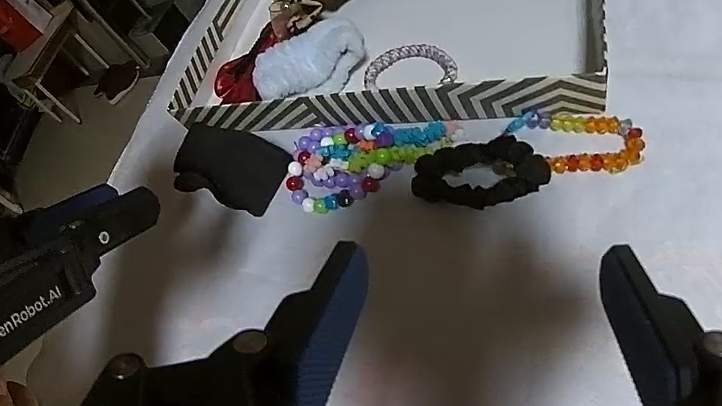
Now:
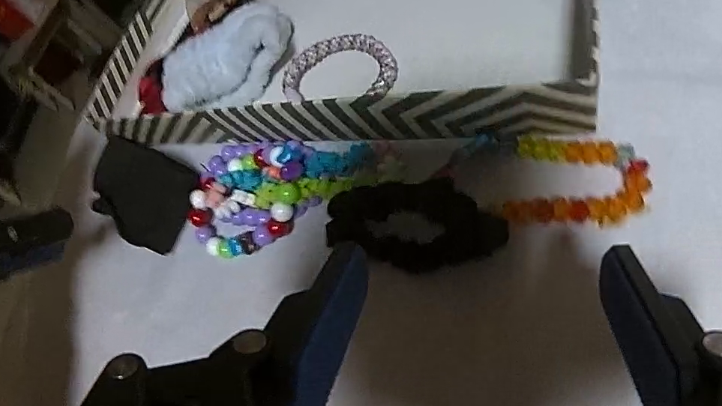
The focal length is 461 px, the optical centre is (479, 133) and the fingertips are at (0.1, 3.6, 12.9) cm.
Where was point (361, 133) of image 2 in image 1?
[436, 115]
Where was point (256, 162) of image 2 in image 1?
[346, 138]
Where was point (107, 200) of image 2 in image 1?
[202, 175]
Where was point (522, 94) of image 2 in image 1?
[558, 82]
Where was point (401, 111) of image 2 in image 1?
[471, 95]
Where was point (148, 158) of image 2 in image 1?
[244, 138]
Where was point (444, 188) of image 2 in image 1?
[506, 146]
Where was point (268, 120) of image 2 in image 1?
[363, 104]
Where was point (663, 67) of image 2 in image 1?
[652, 69]
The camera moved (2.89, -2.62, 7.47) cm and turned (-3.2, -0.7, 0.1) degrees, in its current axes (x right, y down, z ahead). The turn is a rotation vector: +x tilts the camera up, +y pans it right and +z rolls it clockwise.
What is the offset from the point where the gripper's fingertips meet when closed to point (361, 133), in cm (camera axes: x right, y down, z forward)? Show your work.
Same point in image 1: (436, 115)
Lens distortion: small
Without the rotation = (436, 115) rotated by (3.2, 0.7, -0.1) degrees = (441, 89)
Parallax in x = 441 - 361 = 80 px
Pixels from centre = 441 - 479 = -38 px
Depth = (focal length × move right - pixels from centre × move ahead) / parallax = (461 × 2.89 - (-38) × 7.47) / 80 = (1332.29 - (-283.86)) / 80 = 1616.15 / 80 = 20.2 cm
Right of the camera ≈ -5.3 cm
Down from the camera ≈ 0.0 cm
From the fingertips = (right, down, depth) - fingertips = (-5.3, 0.0, 20.2) - (0.1, 3.6, 12.9) = (-5.4, -3.6, 7.3) cm
Is that point where the fingertips would close? no
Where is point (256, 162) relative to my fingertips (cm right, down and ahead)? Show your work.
Same point in image 1: (346, 138)
Lens distortion: too large to triangulate
Depth ≈ 20.2 cm
Right of the camera ≈ -10.7 cm
Down from the camera ≈ 1.4 cm
From the fingertips = (right, down, depth) - fingertips = (-10.7, 1.4, 20.2) - (0.1, 3.6, 12.9) = (-10.8, -2.2, 7.3) cm
Is that point where the fingertips would close? no
